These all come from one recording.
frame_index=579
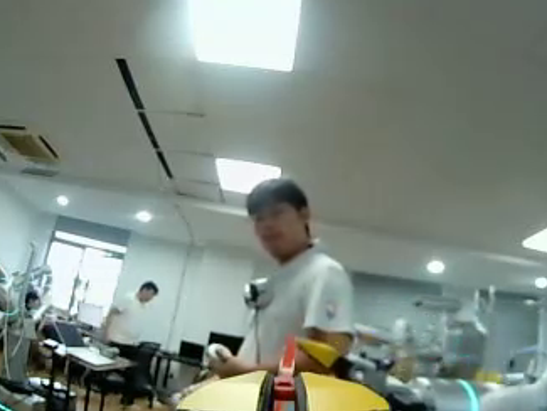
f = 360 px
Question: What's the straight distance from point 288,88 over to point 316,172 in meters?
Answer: 1.08

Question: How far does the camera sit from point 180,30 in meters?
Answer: 1.87

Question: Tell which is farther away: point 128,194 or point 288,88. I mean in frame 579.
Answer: point 128,194

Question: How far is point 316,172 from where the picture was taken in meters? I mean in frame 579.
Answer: 3.17

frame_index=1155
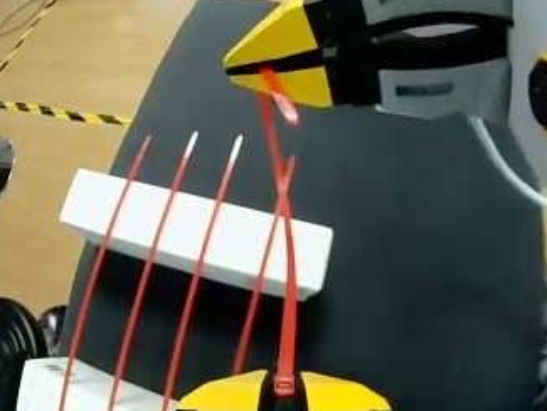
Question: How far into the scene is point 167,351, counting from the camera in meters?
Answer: 0.39

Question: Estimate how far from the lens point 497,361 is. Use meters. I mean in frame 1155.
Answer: 0.40

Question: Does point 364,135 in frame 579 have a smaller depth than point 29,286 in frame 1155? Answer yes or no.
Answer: no

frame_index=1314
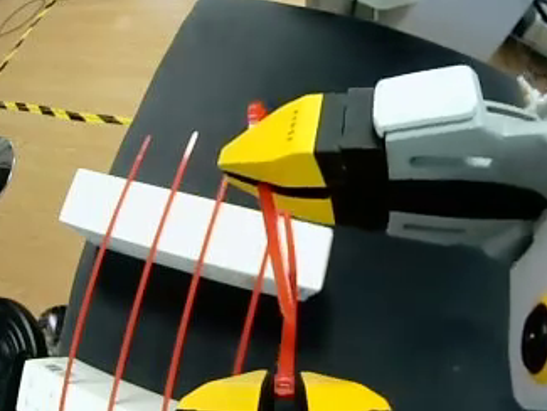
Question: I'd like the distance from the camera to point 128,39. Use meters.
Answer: 1.58

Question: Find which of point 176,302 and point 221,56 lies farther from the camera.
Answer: point 221,56

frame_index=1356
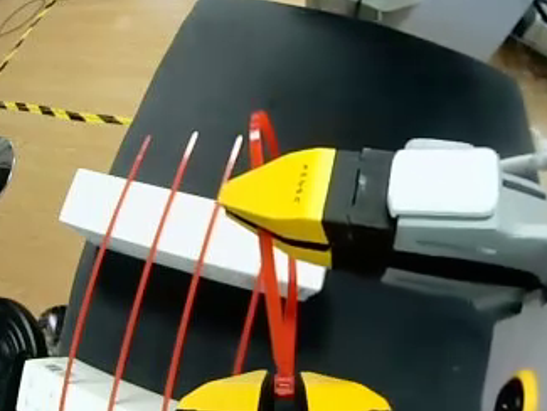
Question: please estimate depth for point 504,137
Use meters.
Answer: 0.54

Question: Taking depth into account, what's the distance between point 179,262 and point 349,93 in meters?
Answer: 0.37

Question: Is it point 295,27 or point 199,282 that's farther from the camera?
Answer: point 295,27

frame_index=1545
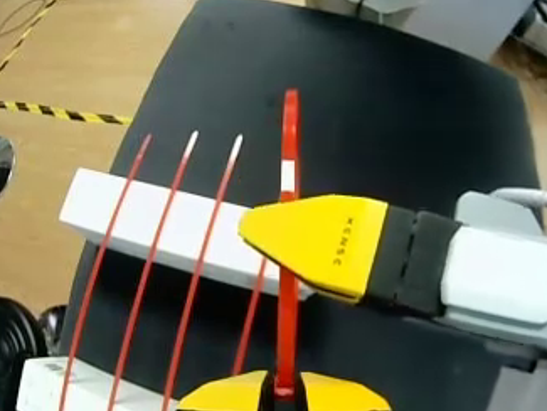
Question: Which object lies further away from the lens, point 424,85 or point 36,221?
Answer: point 36,221

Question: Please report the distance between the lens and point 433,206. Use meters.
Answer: 0.48

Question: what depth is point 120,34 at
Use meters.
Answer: 1.59

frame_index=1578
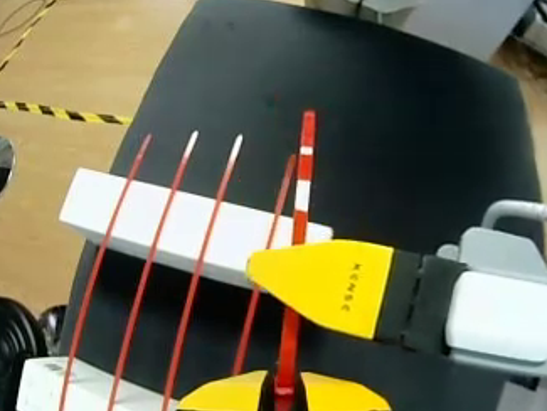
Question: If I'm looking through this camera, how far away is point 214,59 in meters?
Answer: 0.55

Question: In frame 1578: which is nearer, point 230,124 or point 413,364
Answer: point 413,364

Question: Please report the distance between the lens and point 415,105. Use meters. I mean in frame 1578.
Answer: 0.54

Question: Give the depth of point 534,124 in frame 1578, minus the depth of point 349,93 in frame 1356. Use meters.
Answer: 1.06

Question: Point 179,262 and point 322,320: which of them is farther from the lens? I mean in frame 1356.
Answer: point 322,320

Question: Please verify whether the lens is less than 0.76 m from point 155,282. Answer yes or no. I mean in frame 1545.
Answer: yes

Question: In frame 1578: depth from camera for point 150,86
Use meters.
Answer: 0.53

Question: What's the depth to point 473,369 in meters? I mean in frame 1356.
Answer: 0.40

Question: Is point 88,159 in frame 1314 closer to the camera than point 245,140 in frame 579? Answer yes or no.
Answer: yes

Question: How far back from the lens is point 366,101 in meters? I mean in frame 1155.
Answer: 0.15

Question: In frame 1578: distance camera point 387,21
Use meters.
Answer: 0.71

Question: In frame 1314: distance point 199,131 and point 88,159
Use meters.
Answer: 1.06

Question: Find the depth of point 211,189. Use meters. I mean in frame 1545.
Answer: 0.47

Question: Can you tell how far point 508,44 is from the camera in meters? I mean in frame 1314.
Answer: 1.83

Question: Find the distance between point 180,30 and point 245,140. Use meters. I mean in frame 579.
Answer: 1.16

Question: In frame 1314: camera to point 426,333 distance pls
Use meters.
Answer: 0.41

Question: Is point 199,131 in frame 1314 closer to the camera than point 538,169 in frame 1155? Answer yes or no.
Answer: no

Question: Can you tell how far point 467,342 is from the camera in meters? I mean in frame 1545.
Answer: 0.41

